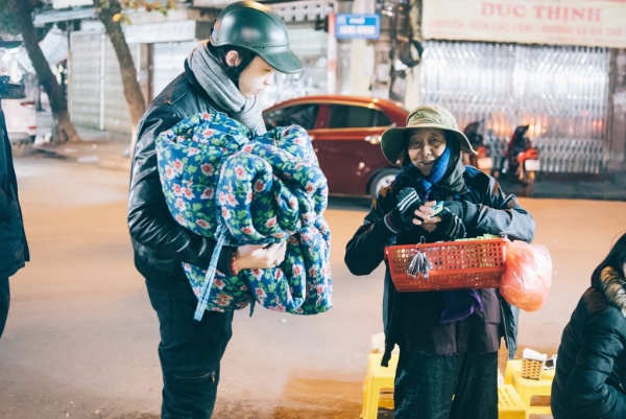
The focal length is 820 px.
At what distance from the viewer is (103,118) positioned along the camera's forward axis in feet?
83.9

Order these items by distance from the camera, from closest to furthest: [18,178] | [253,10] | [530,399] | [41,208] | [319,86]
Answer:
[253,10]
[530,399]
[41,208]
[18,178]
[319,86]

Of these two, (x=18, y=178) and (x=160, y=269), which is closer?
(x=160, y=269)

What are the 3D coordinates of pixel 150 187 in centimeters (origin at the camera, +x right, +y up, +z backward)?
(-57, 8, -289)

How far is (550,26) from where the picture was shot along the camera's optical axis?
16.4 meters

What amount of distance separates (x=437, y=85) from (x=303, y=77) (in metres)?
3.45

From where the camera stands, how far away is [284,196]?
2.62 meters

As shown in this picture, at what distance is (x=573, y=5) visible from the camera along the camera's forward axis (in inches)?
649

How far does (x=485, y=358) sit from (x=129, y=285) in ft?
15.3

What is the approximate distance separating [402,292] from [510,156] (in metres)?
11.6

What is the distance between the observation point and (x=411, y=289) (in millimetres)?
3355

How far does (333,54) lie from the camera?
17078 mm

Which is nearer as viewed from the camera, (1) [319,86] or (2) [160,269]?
(2) [160,269]

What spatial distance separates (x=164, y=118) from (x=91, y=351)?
10.6 ft

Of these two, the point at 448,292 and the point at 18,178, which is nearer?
the point at 448,292

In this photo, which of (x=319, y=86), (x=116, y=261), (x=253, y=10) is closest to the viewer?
(x=253, y=10)

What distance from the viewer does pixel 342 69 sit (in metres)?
17.3

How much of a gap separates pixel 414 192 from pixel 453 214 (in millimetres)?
181

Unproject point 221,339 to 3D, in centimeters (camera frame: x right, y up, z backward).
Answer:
(-35, -50, -319)

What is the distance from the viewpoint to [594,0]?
16.6 metres

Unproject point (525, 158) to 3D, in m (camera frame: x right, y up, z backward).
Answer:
(3.65, 0.88, -14.17)

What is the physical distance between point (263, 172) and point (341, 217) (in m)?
8.96

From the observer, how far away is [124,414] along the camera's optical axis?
4680 mm
